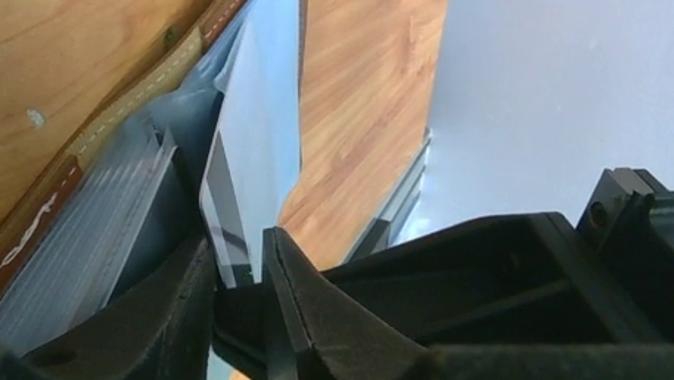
From where the picture was taken, the point at (280, 167) is about eight inches away.
From the camera's viewpoint, the farther of the white card at (261, 114) and the point at (179, 357) is the white card at (261, 114).
The distance of the white card at (261, 114) from the point at (412, 171) is about seventeen inches.
The point at (248, 343) has a depth from the camera of six inches.
Seen from the camera, of the point at (412, 171) and the point at (108, 128) the further one is the point at (412, 171).
From the viewpoint of this photo, the point at (308, 12) is nine inches away.
The camera sees the point at (631, 78) at a depth of twenty-four inches.
Taking depth into account, the point at (179, 357) and the point at (280, 167) are four inches apart.
